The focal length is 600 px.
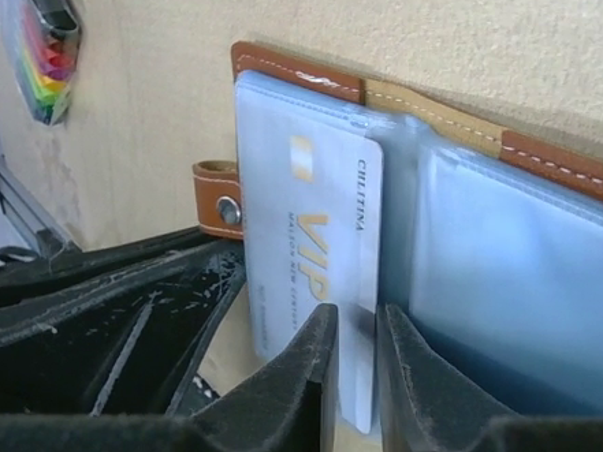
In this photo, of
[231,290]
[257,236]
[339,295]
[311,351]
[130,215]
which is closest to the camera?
[311,351]

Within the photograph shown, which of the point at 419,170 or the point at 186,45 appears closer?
the point at 419,170

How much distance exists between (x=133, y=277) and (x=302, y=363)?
10.1 cm

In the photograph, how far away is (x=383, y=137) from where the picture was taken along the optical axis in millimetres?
128

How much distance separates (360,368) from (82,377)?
90 millimetres

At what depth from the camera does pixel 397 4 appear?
12.7cm

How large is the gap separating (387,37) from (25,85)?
0.300 m

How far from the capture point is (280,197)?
162 mm

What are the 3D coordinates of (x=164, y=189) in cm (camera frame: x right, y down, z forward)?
(-6.0, -1.6, 27.4)

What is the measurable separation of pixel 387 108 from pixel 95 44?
0.685ft

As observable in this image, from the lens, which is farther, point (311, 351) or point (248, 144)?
point (248, 144)

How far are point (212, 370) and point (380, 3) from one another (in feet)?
0.679

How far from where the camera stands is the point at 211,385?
29.9 centimetres

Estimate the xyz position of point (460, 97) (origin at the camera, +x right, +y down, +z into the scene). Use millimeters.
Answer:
(32, -26, 119)

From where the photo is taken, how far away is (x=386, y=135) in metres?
0.128

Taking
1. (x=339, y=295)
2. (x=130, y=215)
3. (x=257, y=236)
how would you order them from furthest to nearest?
(x=130, y=215) → (x=257, y=236) → (x=339, y=295)

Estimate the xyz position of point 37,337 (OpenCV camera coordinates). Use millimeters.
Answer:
(-75, 33, 178)

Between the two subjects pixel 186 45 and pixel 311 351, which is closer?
pixel 311 351

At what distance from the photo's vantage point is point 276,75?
16.3cm

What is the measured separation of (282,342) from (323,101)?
0.078 m

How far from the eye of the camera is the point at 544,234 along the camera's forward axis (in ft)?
0.324

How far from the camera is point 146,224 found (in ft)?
1.011

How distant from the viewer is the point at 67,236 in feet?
1.559
